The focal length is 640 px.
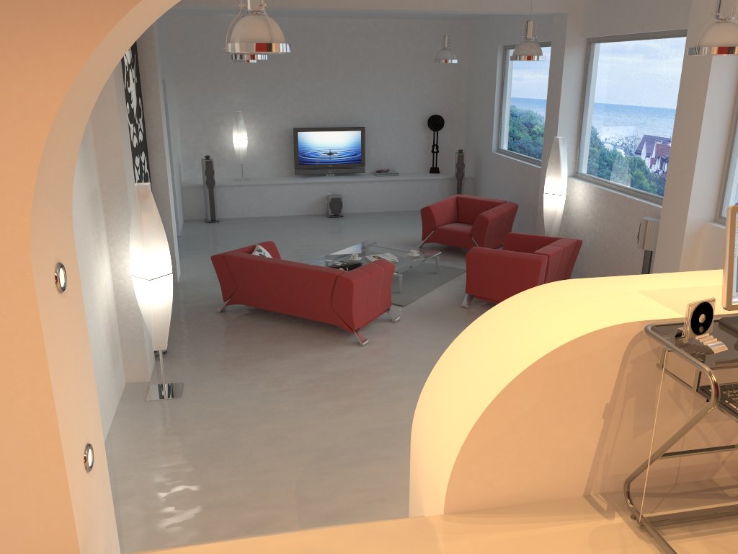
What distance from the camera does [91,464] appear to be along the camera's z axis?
2.38m

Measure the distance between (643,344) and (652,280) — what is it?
0.51 m

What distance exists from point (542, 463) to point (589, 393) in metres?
0.33

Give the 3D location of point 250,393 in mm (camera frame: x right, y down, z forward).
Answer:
(-1006, 987, 5422)

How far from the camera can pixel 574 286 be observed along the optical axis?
2.73 m

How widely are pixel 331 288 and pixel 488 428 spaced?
4005 mm

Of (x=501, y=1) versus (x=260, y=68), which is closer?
(x=501, y=1)

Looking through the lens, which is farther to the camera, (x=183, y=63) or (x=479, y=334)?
(x=183, y=63)

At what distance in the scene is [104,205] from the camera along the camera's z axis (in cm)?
511

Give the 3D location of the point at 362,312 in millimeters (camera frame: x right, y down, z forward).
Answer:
(-62, 361, 6463)

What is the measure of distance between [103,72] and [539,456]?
2.06 meters

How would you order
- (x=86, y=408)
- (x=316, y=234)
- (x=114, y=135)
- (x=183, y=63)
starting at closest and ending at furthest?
(x=86, y=408)
(x=114, y=135)
(x=316, y=234)
(x=183, y=63)

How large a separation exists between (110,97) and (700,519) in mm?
4661

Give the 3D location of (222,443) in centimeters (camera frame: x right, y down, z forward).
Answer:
(-108, 122, 470)

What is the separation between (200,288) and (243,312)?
107 cm

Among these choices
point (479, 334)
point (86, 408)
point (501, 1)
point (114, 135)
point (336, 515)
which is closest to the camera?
point (86, 408)

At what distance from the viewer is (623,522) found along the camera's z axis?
7.86ft

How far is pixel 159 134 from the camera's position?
766 centimetres

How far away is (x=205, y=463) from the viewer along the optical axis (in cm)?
446

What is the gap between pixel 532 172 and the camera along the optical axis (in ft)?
32.4

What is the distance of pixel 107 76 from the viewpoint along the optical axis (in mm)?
2173

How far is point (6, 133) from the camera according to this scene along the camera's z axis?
1758 mm

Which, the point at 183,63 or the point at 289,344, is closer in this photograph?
the point at 289,344
